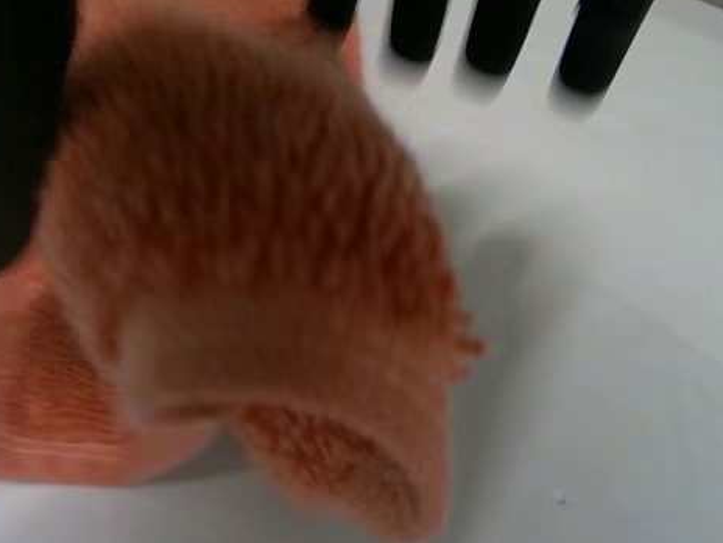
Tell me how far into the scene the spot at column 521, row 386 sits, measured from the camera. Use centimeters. 15.6 cm
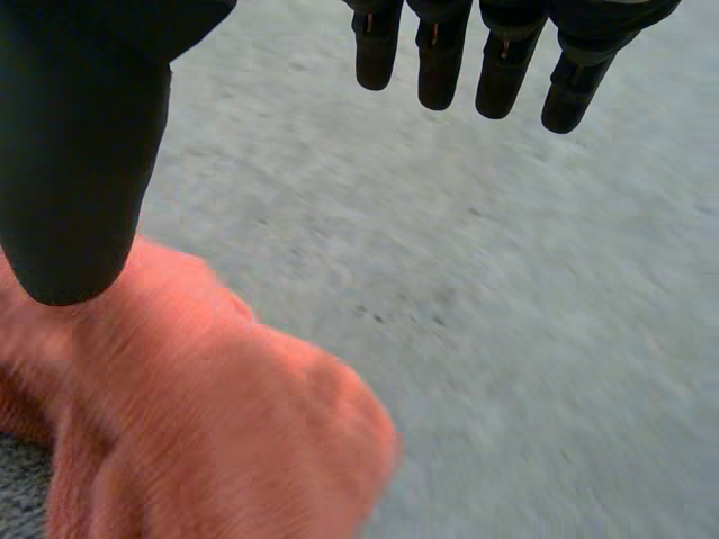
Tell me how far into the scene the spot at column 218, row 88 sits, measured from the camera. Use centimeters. 56.5 cm
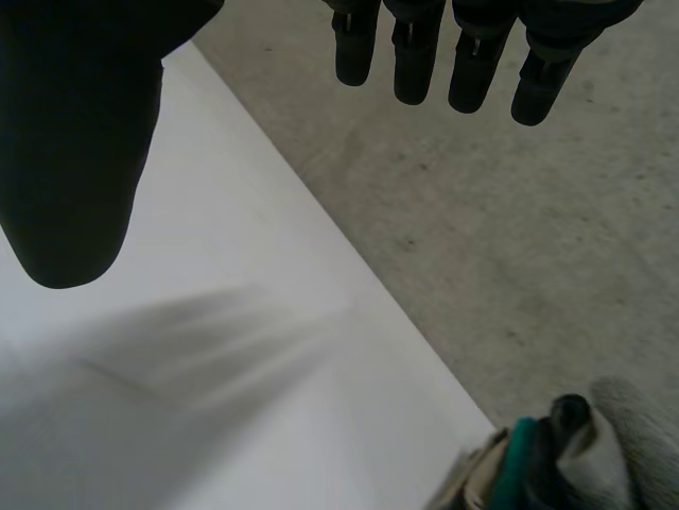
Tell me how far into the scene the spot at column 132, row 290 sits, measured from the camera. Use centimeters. 24.0 cm
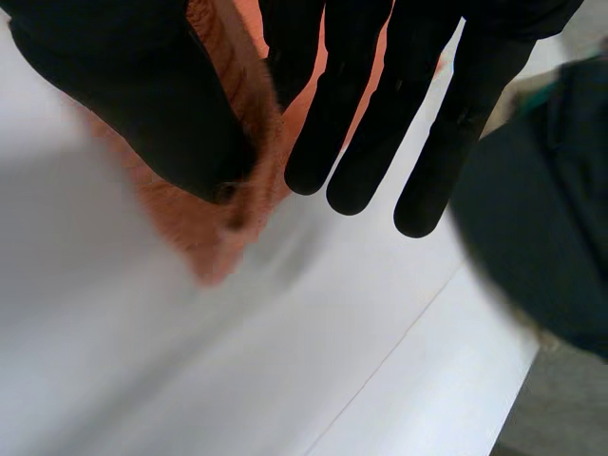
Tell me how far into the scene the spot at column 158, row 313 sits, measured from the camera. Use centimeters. 17.3 cm
